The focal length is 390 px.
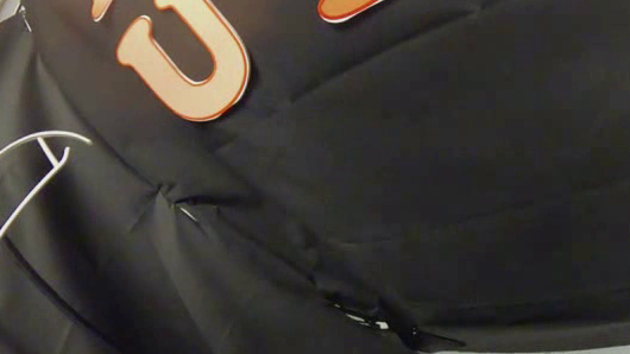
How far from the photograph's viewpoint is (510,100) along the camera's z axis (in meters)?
0.47

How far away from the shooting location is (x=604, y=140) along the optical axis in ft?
1.42

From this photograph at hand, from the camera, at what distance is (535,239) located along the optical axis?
61.2 cm

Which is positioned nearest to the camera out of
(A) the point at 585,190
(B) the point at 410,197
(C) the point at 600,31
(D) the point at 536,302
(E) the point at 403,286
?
(C) the point at 600,31

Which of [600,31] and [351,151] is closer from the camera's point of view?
[600,31]

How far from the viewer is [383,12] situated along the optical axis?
0.46 meters

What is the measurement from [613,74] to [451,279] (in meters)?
0.63

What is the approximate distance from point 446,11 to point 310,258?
777 mm

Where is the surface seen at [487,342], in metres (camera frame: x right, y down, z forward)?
(0.512, 0.594, 0.989)

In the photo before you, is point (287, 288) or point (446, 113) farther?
point (287, 288)

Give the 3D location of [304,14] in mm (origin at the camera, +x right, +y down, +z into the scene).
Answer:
(-35, -259, 502)

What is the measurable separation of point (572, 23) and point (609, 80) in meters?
0.11

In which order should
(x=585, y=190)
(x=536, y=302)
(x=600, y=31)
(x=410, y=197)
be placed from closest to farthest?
(x=600, y=31)
(x=585, y=190)
(x=410, y=197)
(x=536, y=302)

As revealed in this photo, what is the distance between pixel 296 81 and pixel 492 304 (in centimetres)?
76.0

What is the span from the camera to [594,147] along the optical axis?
1.466 ft

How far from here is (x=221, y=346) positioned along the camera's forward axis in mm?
887

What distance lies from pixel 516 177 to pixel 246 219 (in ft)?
2.21

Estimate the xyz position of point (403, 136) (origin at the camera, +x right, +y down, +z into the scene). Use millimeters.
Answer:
(135, -73, 578)

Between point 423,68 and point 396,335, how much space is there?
0.95m

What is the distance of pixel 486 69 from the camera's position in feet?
1.49

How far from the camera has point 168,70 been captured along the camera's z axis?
666mm

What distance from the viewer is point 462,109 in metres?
0.51

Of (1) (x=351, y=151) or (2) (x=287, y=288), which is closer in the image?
(1) (x=351, y=151)
